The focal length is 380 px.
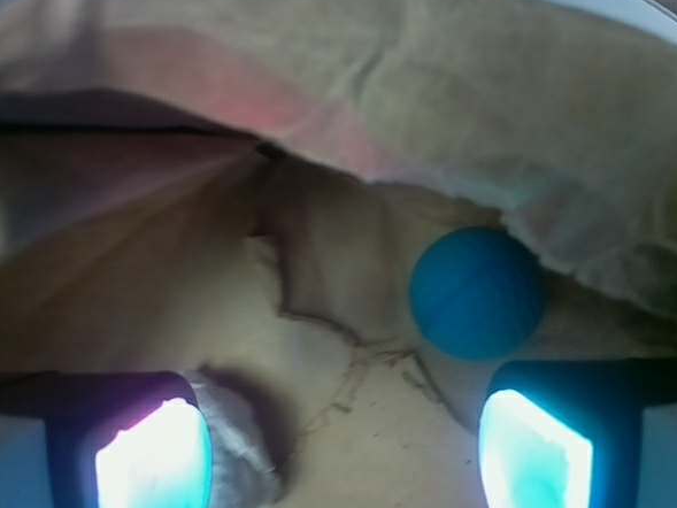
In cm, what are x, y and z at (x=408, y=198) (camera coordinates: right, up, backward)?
(2.5, 2.0, -13.7)

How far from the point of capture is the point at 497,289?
0.10 meters

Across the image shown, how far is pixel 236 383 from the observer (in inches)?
5.52

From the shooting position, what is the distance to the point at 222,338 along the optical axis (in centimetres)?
14.1

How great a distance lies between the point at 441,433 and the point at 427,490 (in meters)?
0.02

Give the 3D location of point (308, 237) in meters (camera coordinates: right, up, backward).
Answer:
(-0.011, 0.006, -0.139)

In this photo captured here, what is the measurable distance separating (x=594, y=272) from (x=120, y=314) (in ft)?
0.55

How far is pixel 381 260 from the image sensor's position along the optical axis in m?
0.14

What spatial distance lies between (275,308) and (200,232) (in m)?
0.04

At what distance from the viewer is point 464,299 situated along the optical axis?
0.343 feet

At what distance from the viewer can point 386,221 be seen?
13.7 cm

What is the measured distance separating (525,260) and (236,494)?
0.363ft

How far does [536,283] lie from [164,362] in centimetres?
13.2

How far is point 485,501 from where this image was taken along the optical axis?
0.13 metres

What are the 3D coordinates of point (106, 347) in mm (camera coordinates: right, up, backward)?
(-85, -34, -133)

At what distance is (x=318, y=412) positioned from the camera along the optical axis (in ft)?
0.45

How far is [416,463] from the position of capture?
0.13 m

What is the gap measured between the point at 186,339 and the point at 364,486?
8.6 centimetres
